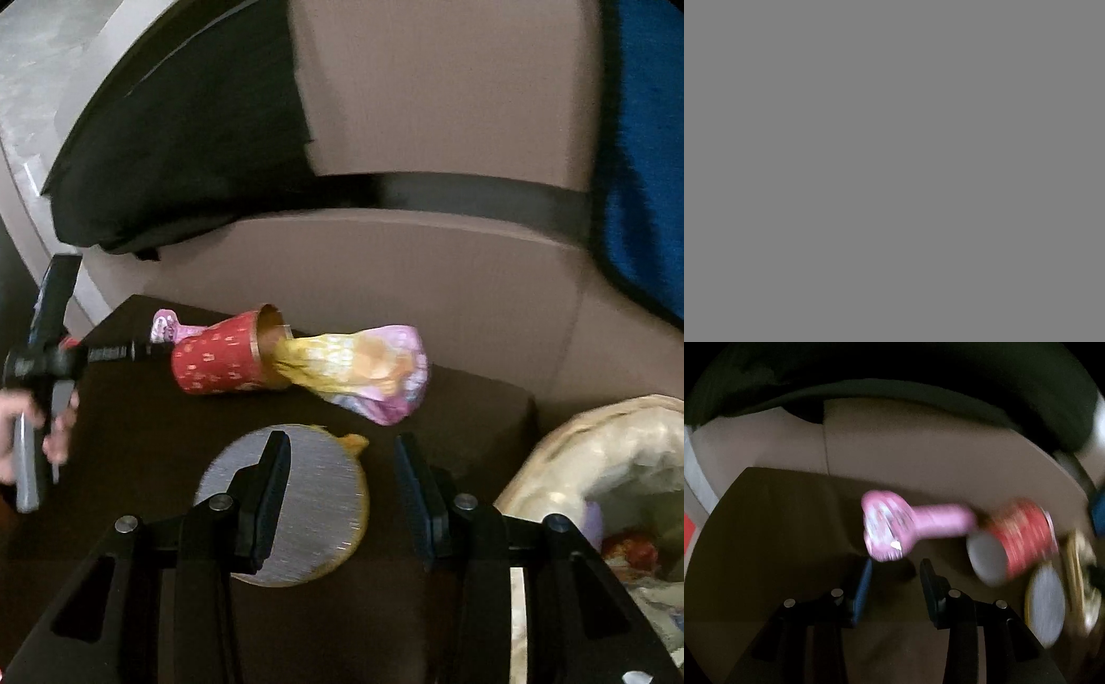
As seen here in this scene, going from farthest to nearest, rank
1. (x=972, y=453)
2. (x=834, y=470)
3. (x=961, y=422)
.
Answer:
1. (x=834, y=470)
2. (x=972, y=453)
3. (x=961, y=422)

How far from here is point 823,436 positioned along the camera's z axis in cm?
14.8

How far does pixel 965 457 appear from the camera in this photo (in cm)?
15.0

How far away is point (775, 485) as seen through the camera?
0.144 m

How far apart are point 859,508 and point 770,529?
88 millimetres

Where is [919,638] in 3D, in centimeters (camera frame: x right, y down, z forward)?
(1.7, 8.2, 8.9)

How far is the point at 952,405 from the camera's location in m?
0.101

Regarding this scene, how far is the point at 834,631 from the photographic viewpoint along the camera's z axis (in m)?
0.051

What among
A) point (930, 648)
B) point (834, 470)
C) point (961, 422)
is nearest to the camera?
point (930, 648)

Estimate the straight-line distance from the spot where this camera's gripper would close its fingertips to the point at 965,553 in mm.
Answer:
69

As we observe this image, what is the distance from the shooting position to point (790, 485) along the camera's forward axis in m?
0.148

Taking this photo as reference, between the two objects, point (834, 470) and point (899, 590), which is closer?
point (899, 590)

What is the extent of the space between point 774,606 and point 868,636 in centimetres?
7.0

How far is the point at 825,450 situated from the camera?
0.162 metres

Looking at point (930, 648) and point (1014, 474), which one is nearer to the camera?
point (930, 648)

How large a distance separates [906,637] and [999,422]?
0.190 m

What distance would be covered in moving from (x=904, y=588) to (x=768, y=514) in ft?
0.459

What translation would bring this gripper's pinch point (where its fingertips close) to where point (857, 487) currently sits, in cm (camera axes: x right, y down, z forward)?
(-4.0, -6.8, 3.5)

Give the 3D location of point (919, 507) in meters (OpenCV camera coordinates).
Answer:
(0.026, -0.012, 0.169)

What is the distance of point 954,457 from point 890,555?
0.119 meters

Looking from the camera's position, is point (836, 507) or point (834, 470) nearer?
point (836, 507)

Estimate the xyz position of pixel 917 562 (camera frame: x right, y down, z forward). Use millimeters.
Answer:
(18, 35, 127)

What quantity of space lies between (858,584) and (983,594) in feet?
0.358

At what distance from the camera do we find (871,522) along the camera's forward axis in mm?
113

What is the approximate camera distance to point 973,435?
129 millimetres

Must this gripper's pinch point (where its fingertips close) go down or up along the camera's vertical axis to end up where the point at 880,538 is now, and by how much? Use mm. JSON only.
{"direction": "up", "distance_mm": 22}

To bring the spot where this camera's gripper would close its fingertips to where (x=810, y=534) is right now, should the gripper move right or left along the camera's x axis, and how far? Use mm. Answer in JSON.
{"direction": "left", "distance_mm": 70}
